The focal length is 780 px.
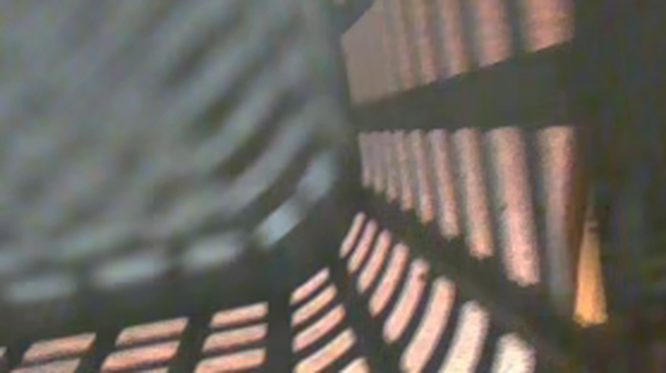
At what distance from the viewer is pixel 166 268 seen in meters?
0.31

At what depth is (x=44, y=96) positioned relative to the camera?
30.4 cm

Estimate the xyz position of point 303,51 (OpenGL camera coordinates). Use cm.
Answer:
(-1.2, 5.1, -30.3)

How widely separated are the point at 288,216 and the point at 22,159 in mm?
108

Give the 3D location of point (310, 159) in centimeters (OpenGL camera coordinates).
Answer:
(-0.9, 1.0, -30.6)

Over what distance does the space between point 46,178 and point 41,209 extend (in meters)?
0.01

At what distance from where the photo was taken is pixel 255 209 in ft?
1.01

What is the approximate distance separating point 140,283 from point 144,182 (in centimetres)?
4.1

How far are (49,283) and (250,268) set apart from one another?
0.08 metres

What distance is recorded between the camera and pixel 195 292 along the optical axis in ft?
1.01

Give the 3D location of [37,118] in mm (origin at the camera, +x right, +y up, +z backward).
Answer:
(-117, 27, -305)

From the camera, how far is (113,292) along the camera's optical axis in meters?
0.31

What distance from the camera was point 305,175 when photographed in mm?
306

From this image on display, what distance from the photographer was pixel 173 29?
11.94 inches

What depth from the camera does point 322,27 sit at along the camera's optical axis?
301mm

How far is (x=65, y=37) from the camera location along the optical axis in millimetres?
303
